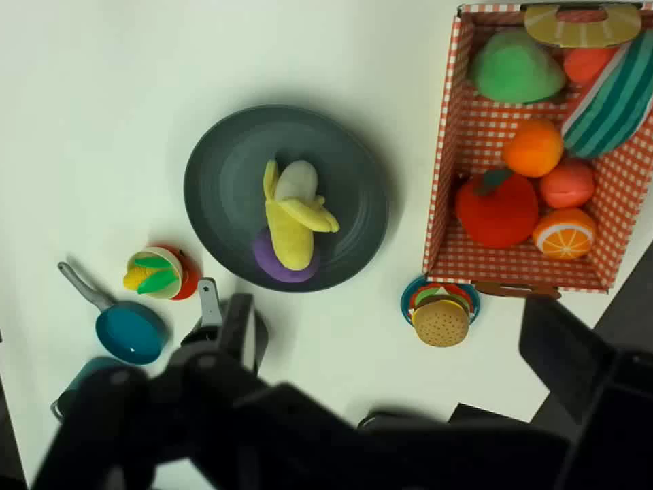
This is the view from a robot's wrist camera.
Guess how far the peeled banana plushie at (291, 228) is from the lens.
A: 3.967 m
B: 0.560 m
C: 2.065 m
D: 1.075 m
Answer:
B: 0.560 m
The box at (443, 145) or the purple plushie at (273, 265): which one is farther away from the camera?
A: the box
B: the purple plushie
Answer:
B: the purple plushie
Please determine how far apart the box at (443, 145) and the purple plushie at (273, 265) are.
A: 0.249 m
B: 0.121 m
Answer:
A: 0.249 m
